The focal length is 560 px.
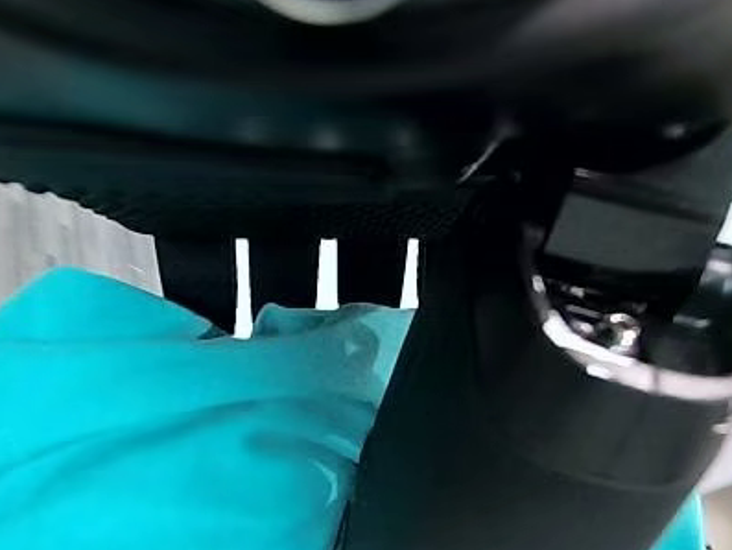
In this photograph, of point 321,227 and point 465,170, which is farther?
point 321,227

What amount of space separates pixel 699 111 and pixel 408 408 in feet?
0.158

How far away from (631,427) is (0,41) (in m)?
0.074

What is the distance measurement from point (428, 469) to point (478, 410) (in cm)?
1.3

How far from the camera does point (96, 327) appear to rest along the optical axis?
0.384 ft

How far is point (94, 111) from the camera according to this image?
5.6cm

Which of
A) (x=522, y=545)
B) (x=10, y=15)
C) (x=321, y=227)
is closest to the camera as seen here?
(x=10, y=15)

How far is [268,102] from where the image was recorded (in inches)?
2.31

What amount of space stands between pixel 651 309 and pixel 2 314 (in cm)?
12.8

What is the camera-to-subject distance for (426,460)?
74 millimetres

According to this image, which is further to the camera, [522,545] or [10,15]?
[522,545]

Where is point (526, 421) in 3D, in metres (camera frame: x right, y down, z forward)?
(0.018, 0.017, 0.064)

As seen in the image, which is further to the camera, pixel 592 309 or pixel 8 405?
pixel 8 405

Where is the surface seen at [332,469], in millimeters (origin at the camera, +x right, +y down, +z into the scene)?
(-6, 35, 96)

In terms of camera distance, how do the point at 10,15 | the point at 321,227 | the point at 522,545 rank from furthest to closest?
the point at 321,227 > the point at 522,545 > the point at 10,15

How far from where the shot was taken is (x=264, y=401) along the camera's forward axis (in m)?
0.104

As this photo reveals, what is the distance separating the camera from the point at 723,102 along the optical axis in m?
0.066

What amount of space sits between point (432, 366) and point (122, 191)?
4.7cm

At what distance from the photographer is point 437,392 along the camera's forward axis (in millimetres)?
72

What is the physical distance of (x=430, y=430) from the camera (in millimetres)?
73

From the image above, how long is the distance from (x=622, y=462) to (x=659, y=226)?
0.088ft

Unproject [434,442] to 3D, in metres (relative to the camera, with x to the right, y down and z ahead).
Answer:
(0.009, 0.022, 0.072)

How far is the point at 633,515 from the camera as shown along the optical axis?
0.070m
